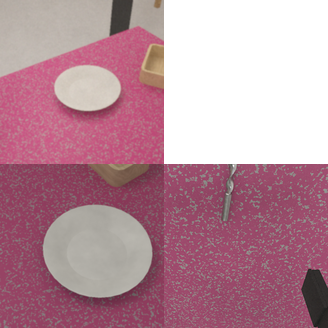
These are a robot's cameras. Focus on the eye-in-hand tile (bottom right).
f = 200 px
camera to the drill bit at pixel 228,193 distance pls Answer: The range from the camera to the drill bit at pixel 228,193 is 8.7 in.
